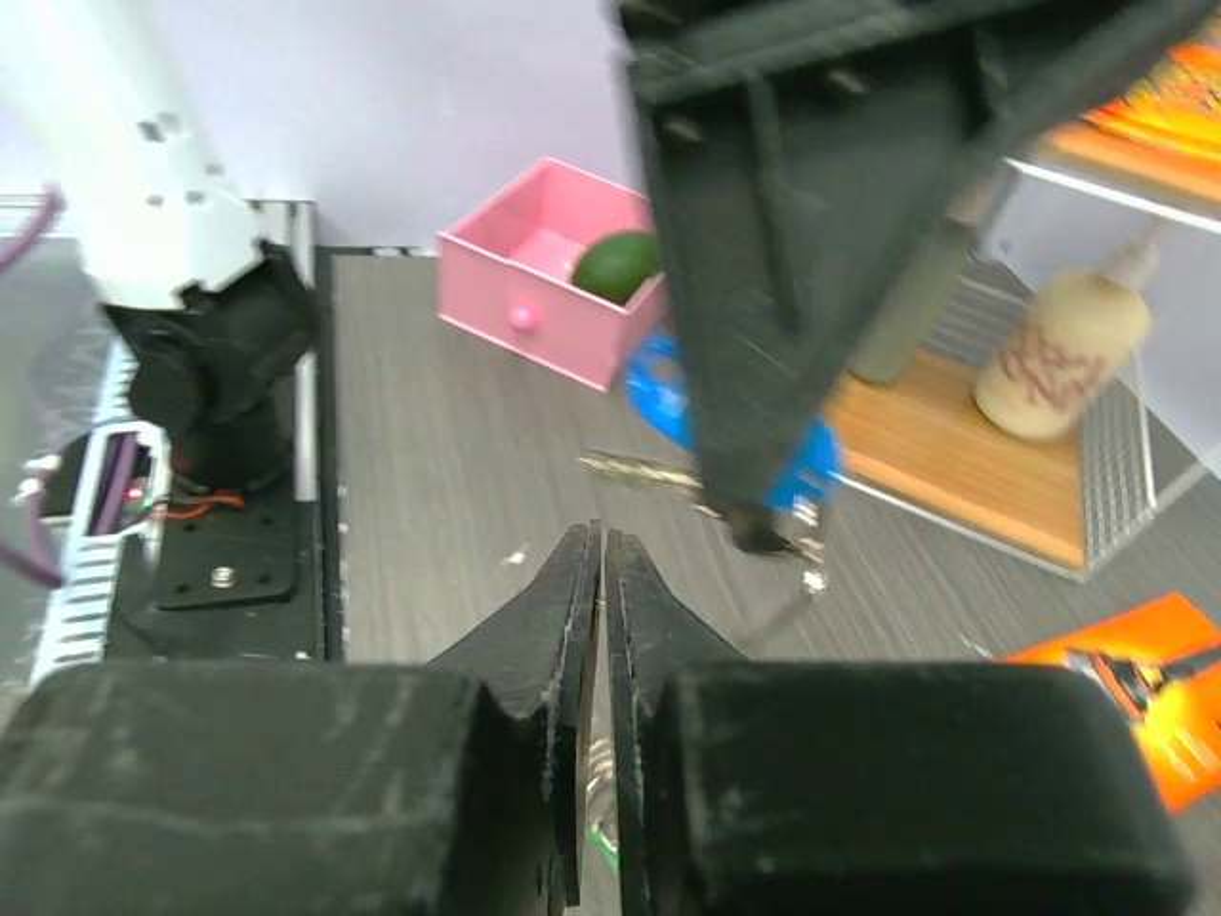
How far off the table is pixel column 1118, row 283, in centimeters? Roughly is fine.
15
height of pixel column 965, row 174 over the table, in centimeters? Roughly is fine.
32
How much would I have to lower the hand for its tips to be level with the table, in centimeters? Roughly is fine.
25
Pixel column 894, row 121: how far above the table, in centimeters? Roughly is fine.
33
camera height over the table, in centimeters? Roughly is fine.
37
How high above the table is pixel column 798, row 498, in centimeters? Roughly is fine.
26
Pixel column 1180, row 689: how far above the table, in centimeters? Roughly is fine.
2
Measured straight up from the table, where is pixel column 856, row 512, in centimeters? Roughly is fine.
0
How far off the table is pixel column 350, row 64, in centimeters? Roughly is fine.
12
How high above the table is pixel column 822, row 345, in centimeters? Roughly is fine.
29
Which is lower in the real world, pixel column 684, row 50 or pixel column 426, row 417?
pixel column 426, row 417
